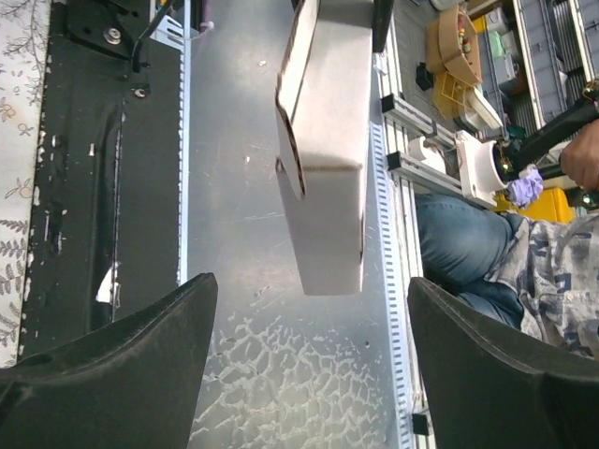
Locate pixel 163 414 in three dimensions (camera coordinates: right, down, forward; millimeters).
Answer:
(-33, 46, 98)

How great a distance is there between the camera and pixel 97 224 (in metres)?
0.346

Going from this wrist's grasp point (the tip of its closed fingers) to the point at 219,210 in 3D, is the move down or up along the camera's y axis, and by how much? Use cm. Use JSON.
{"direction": "up", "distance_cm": 3.5}

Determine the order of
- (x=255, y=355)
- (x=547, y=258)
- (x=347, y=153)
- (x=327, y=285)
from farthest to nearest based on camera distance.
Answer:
1. (x=547, y=258)
2. (x=255, y=355)
3. (x=327, y=285)
4. (x=347, y=153)

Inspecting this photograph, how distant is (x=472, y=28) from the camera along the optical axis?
3160mm

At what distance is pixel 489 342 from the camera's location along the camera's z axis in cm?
8.2

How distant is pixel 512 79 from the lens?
137.92 inches

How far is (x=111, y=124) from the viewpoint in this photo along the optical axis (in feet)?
1.217

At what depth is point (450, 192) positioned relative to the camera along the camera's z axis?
0.833 meters

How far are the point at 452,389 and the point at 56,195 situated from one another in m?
0.334

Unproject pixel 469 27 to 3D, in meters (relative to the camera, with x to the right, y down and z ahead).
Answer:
(1.351, -1.566, 3.124)

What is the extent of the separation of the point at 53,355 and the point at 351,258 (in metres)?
0.106

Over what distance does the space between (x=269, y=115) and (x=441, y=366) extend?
0.452 meters

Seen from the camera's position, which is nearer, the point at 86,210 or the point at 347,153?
the point at 347,153

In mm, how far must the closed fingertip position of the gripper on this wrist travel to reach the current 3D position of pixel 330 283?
30

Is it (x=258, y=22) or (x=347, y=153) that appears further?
(x=258, y=22)

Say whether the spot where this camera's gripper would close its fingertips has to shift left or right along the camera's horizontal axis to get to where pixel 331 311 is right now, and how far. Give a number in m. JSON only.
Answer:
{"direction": "right", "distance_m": 0.038}

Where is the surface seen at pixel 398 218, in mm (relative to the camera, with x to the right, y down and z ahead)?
(172, -10, 691)

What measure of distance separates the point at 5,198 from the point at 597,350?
1.149 meters

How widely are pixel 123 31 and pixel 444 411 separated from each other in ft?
1.385

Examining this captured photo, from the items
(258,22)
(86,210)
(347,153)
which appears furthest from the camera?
(258,22)

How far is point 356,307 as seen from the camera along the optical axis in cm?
56.4

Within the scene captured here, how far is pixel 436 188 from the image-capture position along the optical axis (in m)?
0.800

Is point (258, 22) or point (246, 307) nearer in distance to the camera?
point (246, 307)

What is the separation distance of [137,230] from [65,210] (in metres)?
0.059

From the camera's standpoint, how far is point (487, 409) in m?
0.078

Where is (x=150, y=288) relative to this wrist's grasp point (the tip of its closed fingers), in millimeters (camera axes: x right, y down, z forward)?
(-138, 37, 215)
